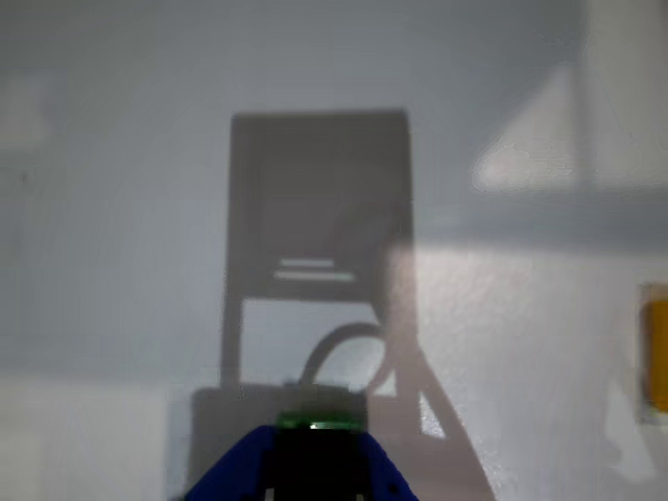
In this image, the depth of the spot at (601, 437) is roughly 9 cm.
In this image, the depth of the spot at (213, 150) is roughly 12 cm.
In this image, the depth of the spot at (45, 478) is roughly 11 cm.
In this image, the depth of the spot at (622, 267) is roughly 9 cm.
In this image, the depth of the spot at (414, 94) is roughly 11 cm.
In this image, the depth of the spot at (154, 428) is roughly 11 cm.
